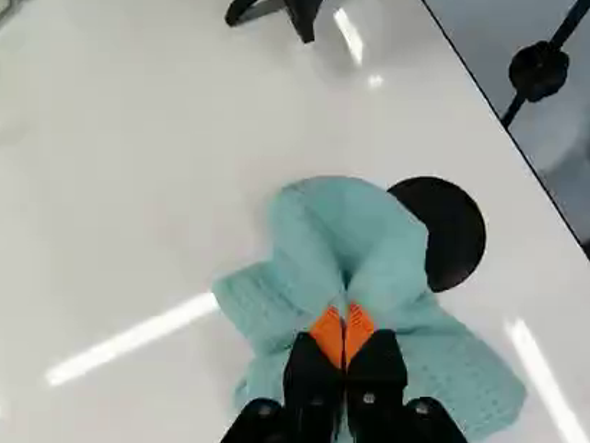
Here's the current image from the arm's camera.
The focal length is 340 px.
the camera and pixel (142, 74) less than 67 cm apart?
yes
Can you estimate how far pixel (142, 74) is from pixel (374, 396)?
32.5 cm
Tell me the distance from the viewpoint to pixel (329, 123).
29.1 cm
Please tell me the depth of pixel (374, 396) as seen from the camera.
12.1 cm
